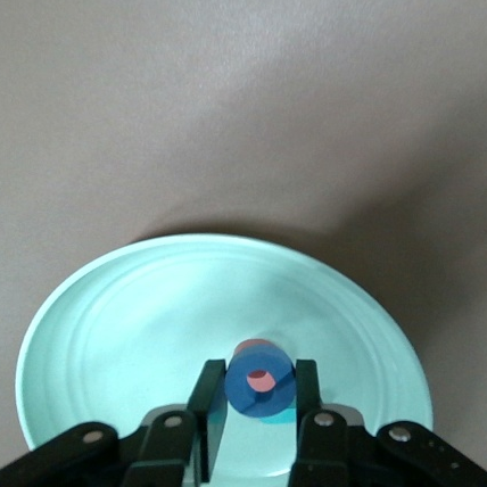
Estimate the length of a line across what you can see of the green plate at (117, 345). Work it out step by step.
Real size ≈ 16.9 cm
Edge pixels: (22, 345), (399, 327)
Size in the image = √((399 − 22)² + (345 − 327)²) = 377 px
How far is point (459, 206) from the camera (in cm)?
19.6
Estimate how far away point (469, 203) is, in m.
0.195
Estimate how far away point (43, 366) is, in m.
0.212
